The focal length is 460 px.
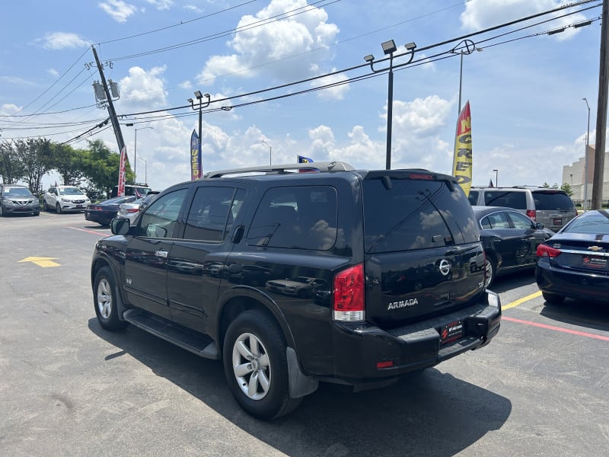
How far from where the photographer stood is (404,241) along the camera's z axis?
131 inches

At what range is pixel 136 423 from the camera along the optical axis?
11.3 ft

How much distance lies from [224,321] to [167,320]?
1019 millimetres

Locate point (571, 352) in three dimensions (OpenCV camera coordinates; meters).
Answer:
(2.92, 1.35, 5.04)

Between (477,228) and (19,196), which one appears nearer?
(477,228)

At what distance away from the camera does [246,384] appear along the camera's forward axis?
364 centimetres

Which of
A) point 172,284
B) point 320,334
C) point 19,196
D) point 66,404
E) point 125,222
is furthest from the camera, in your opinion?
point 19,196

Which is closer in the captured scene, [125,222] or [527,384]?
[527,384]

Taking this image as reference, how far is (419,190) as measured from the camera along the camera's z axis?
363cm

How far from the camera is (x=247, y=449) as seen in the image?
3.10 metres

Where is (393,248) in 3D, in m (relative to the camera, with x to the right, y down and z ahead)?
(0.63, 0.14, 3.23)

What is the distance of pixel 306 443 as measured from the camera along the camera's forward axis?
3.17 meters

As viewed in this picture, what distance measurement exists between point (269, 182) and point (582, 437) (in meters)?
2.97

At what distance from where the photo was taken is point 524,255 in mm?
8680

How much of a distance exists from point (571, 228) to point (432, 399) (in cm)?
442

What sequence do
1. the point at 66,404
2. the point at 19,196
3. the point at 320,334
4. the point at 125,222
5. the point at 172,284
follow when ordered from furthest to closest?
1. the point at 19,196
2. the point at 125,222
3. the point at 172,284
4. the point at 66,404
5. the point at 320,334

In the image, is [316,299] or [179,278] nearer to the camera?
[316,299]

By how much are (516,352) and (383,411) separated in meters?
2.20

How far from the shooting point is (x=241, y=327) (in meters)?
3.56

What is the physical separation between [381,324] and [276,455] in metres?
1.10

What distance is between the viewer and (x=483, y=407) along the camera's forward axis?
3.73 meters

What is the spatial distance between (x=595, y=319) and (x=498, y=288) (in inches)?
85.5

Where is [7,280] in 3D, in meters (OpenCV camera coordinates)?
(-5.74, 1.01, 8.91)
